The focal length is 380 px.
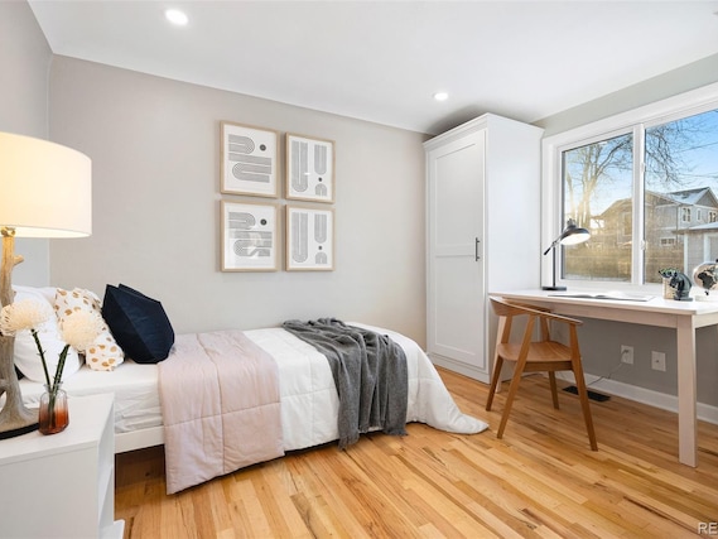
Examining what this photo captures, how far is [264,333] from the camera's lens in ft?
8.88

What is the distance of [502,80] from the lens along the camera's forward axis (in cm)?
270

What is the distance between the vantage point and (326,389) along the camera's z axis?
2.07 metres

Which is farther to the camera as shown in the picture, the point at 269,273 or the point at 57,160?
the point at 269,273

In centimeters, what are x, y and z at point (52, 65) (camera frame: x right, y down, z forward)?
(-191, -127, 244)

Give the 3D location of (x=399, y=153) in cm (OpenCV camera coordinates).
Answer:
(40, -112, 363)

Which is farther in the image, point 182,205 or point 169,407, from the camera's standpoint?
point 182,205

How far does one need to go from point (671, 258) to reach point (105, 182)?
389cm

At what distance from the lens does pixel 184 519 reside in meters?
1.54

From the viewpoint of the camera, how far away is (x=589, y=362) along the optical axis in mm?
2968

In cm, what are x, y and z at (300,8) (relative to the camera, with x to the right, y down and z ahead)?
(-31, -139, 202)

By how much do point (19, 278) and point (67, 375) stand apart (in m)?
0.66

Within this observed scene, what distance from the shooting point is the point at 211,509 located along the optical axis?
1.60 metres

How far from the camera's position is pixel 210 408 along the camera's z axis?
178cm

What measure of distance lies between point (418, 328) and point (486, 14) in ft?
8.65

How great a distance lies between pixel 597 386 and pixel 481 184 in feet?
6.10

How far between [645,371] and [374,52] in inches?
114

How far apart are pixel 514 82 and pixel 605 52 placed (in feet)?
1.92

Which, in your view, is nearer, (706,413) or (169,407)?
(169,407)

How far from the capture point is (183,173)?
2779mm

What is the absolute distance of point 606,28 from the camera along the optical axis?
2087 millimetres

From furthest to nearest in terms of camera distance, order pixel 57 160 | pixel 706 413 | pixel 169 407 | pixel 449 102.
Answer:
pixel 449 102 → pixel 706 413 → pixel 169 407 → pixel 57 160

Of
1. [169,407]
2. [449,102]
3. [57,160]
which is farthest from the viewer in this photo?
[449,102]
